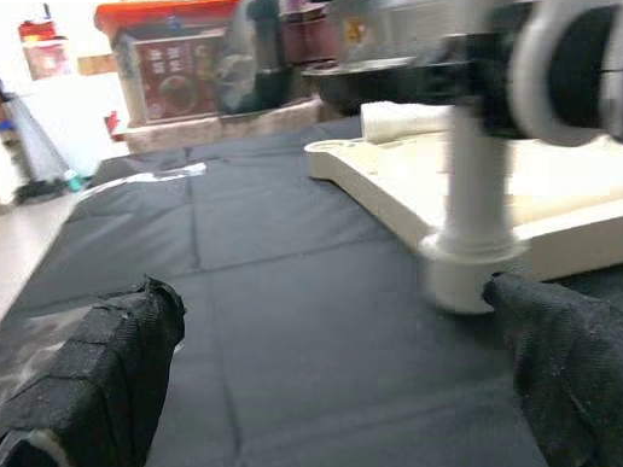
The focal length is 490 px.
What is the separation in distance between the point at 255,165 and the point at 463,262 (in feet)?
1.486

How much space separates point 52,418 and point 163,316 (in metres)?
0.031

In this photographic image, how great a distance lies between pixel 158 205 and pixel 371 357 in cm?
37.6

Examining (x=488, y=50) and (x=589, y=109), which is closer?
(x=589, y=109)

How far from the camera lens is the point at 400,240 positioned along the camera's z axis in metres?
0.395

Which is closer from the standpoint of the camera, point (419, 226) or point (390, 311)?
point (390, 311)

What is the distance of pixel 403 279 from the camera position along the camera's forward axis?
33.4 cm

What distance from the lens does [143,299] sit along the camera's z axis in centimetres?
8.5

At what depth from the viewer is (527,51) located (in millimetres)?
181

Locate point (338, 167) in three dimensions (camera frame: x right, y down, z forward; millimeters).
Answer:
(29, -69, 525)

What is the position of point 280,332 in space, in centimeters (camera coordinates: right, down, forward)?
(-1.8, 5.9, 29.2)

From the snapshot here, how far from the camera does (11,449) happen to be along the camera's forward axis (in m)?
0.055

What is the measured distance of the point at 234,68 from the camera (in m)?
1.202

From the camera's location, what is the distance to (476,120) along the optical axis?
22.7 centimetres

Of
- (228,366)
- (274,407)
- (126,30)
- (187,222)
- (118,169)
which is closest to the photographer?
(274,407)

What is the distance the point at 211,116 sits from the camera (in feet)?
4.079

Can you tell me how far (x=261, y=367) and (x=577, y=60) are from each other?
0.648 feet

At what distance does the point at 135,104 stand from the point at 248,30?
1.061 ft

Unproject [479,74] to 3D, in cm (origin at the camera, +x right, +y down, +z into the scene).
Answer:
(6.8, -6.4, 20.3)

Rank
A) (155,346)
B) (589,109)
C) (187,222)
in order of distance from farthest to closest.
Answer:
(187,222) → (589,109) → (155,346)

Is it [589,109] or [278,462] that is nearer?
[589,109]

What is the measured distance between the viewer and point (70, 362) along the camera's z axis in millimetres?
69

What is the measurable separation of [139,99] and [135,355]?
123.6 centimetres
